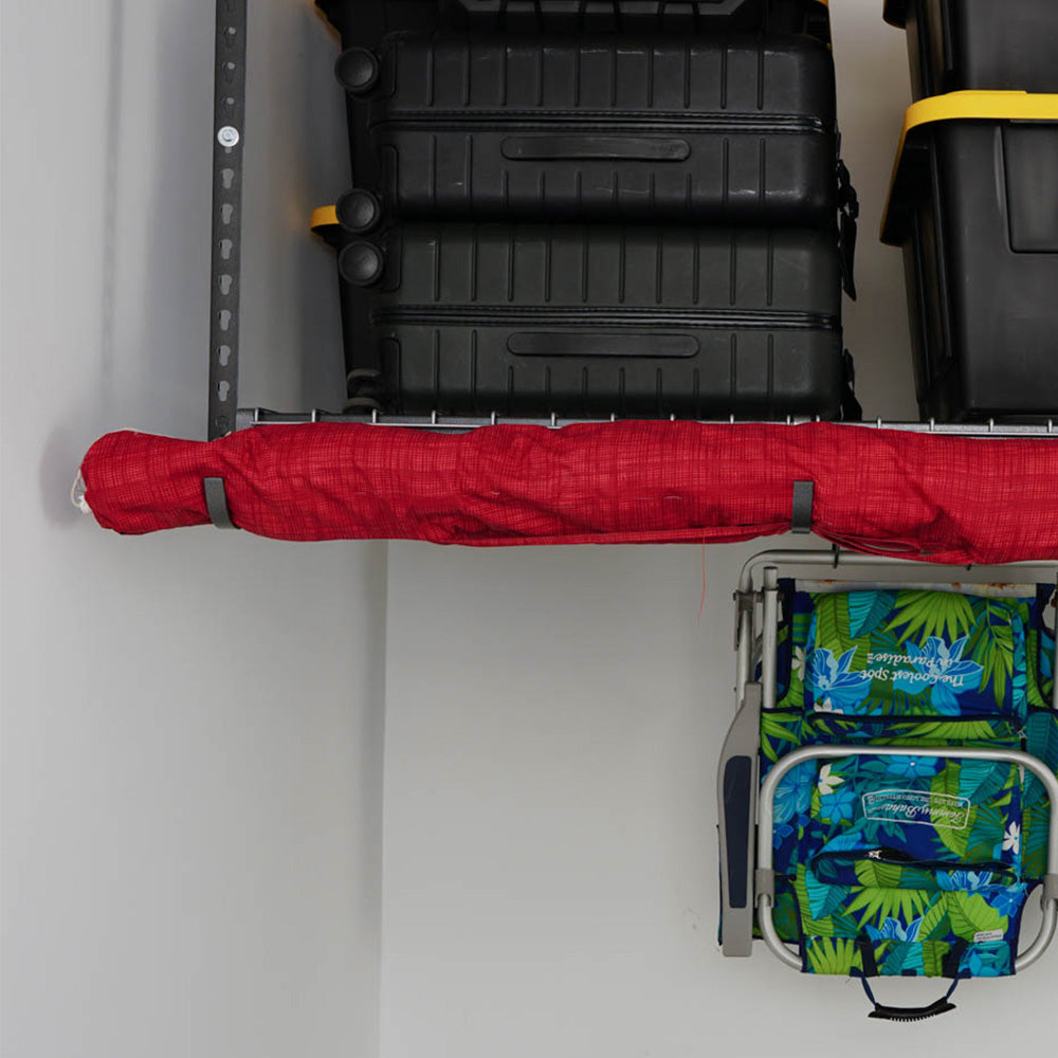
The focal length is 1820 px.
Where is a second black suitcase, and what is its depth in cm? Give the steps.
Position in the image: (594, 320)
Endpoints: (344, 315), (839, 328)
Apparent size = √((839 - 344)² + (328 - 315)²) = 495 px
Real size ≈ 75.0 cm
Distance from the camera = focal length × real size / apparent size = 1820 × 75.0 / 495 = 275.8 cm
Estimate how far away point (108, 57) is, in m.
2.47
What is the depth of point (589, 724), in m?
3.70
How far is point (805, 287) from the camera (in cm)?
275.1
